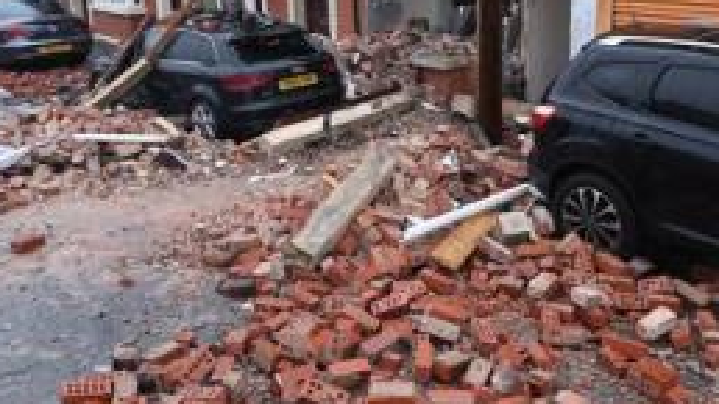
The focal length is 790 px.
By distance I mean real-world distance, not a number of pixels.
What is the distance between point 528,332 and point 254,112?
17.4 feet

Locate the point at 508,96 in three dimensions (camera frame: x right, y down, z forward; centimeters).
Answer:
(201, -144, 1051)

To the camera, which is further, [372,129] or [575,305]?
[372,129]

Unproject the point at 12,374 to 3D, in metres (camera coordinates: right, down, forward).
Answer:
(-1.95, 0.95, 4.78)

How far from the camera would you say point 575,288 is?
196 inches

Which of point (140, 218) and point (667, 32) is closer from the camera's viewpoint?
point (667, 32)

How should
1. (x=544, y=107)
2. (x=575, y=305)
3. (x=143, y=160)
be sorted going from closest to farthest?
(x=575, y=305) < (x=544, y=107) < (x=143, y=160)

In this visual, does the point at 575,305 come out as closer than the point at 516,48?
Yes

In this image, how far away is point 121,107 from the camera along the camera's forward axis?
10.9 meters

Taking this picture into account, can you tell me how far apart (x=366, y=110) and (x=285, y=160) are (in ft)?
4.06

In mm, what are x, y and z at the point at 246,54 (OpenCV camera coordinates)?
(-1331, -1770, 9371)

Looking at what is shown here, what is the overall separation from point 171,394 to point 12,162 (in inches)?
203

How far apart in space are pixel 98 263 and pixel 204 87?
3.73 meters

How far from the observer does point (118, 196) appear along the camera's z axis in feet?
26.1

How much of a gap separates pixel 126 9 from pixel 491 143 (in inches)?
521

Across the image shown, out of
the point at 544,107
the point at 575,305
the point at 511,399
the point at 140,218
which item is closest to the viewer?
the point at 511,399

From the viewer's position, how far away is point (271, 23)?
9.90 metres

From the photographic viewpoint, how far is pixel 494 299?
514cm

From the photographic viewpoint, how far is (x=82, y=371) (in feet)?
15.6

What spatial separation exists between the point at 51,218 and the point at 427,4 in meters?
7.68

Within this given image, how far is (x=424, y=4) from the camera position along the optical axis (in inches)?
512

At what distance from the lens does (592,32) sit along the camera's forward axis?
27.7ft

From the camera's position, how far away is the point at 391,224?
6.12 meters
